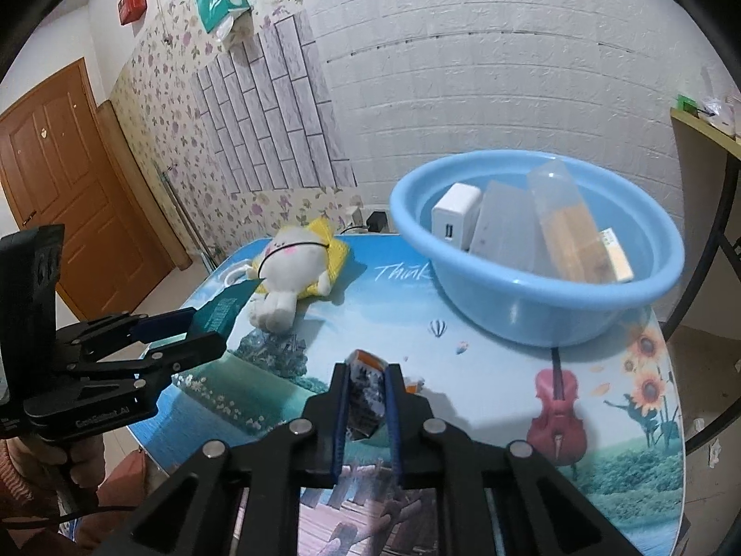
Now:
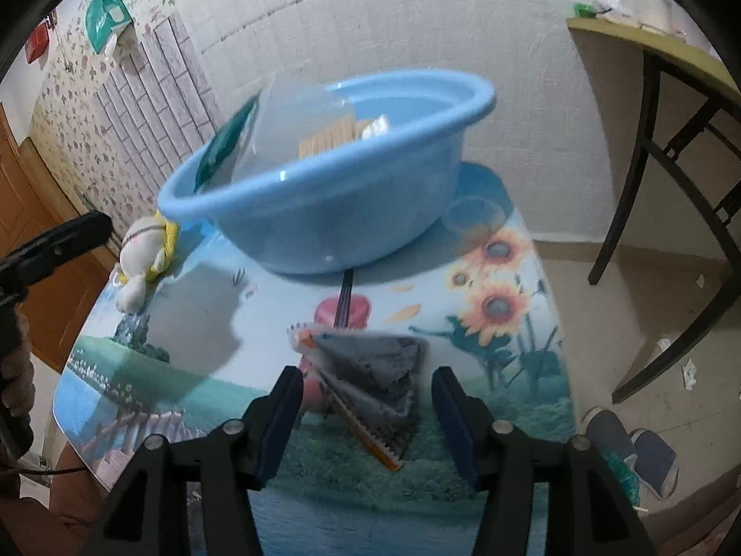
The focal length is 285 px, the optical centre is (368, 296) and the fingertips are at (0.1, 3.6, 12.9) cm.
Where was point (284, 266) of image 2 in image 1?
[501, 332]
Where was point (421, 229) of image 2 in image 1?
[611, 324]
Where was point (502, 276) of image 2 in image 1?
[650, 366]
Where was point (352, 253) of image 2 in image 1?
[568, 339]
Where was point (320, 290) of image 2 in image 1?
[534, 360]
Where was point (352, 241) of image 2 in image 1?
[572, 332]
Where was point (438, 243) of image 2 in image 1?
[613, 334]
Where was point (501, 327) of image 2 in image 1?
[652, 404]
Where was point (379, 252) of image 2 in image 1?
[583, 339]
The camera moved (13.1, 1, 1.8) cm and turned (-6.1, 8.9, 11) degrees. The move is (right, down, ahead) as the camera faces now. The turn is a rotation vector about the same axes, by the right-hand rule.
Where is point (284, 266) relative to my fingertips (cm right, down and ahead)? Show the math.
Match in image 1: (501, 332)
Lens distortion: too large to triangulate
Depth ~ 17.5 cm
Right of the camera ~ -5.3 cm
Down from the camera ~ -1.9 cm
From the fingertips = (right, down, depth) - fingertips = (-5.3, -1.9, 17.5) - (0.1, 3.6, 12.9) = (-5.4, -5.5, 4.6) cm
If I closed now, would that point be between the fingertips? no
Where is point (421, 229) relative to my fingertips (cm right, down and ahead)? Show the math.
Match in image 1: (611, 324)
Lens distortion: too large to triangulate
Depth ~ 17.2 cm
Right of the camera = (x - centre x) * depth / focal length = (421 - 368) * 17.2 / 285 = 3.2 cm
Down from the camera = (y - centre y) * depth / focal length = (229 - 296) * 17.2 / 285 = -4.0 cm
From the fingertips = (right, down, depth) - fingertips = (3.2, -4.0, 17.2) - (0.1, 3.6, 12.9) = (3.1, -7.6, 4.3) cm
If I closed now, would that point be between the fingertips? no
